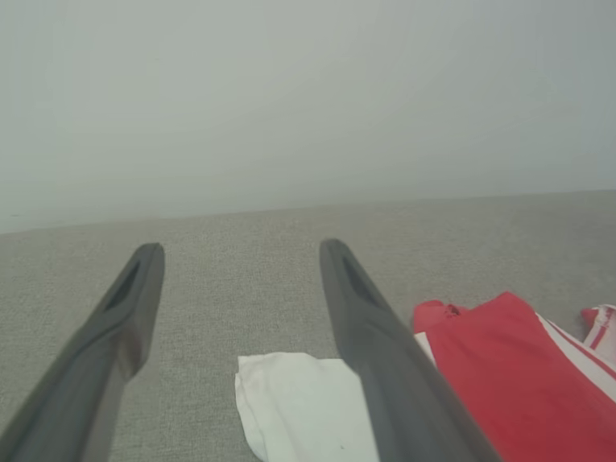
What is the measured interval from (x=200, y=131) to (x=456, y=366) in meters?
0.47

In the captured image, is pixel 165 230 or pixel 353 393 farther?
pixel 165 230

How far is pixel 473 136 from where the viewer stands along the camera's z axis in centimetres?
67.6

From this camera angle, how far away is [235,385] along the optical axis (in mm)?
255

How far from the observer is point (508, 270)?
1.235 feet

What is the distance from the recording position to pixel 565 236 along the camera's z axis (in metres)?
0.43

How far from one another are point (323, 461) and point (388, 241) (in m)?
0.24

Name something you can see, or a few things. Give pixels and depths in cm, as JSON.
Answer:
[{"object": "garment", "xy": [552, 431], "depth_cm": 21.4}]

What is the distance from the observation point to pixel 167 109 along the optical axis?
550 mm

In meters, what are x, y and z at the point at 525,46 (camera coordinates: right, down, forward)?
(0.326, -0.279, 0.618)

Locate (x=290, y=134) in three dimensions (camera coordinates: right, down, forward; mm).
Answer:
(-28, -150, 607)

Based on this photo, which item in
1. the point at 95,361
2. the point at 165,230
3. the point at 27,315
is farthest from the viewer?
the point at 165,230

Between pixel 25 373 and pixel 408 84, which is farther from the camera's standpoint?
pixel 408 84

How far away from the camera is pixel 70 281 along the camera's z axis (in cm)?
34.0

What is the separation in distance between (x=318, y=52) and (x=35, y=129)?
426 mm

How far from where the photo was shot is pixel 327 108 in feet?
1.97

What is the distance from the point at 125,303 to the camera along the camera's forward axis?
0.08 metres

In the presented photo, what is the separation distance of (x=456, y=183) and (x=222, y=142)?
40.9 centimetres
